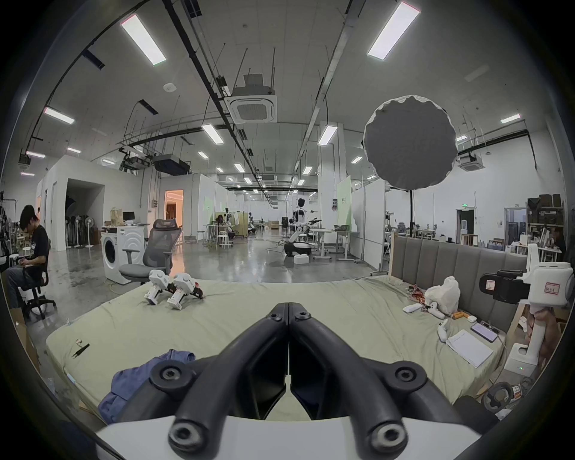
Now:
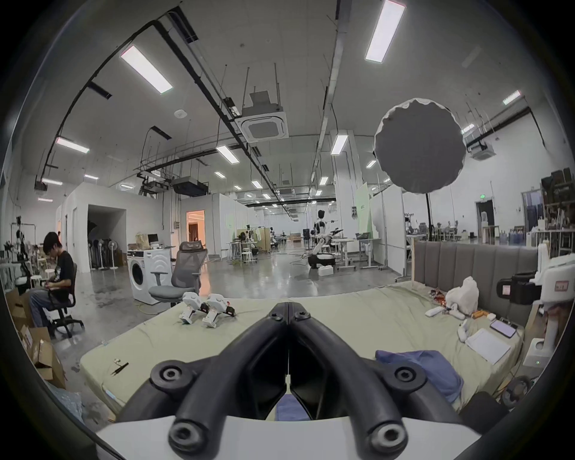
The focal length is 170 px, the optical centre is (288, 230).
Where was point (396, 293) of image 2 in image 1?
[373, 286]
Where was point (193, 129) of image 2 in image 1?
[181, 105]
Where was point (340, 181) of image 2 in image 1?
[324, 172]
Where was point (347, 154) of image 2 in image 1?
[334, 147]
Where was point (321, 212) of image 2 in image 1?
[301, 200]
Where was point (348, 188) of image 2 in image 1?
[331, 180]
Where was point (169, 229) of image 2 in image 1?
[146, 207]
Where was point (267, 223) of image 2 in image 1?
[246, 208]
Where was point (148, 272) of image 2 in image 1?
[120, 250]
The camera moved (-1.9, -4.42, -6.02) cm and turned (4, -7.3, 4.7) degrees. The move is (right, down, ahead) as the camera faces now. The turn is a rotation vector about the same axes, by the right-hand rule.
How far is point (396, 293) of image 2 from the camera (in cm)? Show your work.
Match in image 1: (373, 286)
Lens distortion: too large to triangulate
Depth ~ 104.0 cm
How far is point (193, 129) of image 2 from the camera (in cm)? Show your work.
Match in image 1: (181, 105)
Lens distortion: too large to triangulate
Depth ~ 496.9 cm
